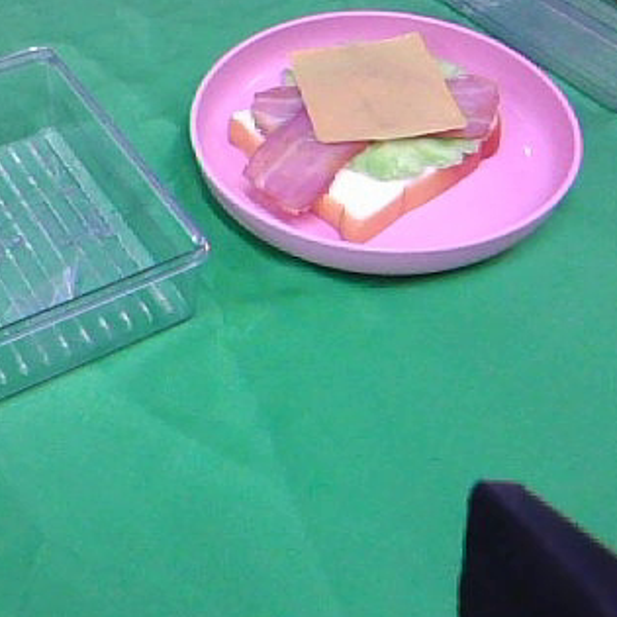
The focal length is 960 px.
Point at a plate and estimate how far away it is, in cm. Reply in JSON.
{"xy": [518, 187], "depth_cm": 52.8}
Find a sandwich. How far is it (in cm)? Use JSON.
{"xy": [371, 128], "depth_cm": 52.1}
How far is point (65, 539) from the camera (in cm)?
39.7
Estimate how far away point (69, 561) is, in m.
0.391
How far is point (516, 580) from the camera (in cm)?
10.3
